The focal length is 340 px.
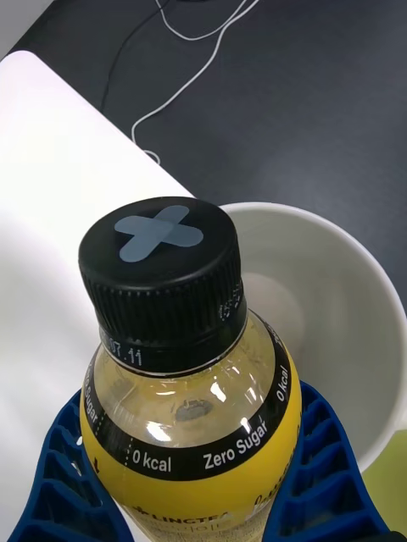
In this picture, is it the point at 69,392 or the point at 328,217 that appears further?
the point at 328,217

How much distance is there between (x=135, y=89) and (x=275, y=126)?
0.593 m

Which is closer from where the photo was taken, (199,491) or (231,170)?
(199,491)

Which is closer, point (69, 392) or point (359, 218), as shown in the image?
point (69, 392)

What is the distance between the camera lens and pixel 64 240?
19.85 inches

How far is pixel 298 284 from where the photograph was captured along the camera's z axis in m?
0.410

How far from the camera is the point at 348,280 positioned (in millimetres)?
264

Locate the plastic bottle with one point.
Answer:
[190,373]

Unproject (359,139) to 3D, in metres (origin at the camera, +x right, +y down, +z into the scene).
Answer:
(0.587, -0.497, 1.217)

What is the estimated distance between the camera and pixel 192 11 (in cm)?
136.5

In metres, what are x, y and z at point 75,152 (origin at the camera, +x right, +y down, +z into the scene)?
(-0.194, -0.189, 0.518)

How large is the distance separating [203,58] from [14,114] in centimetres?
105.2

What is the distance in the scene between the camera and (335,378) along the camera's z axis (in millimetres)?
309

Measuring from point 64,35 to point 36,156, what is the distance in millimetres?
1291

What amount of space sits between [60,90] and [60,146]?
97mm

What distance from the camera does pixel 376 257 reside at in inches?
45.59

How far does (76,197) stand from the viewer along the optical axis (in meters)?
0.509

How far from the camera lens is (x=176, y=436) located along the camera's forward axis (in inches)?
3.36
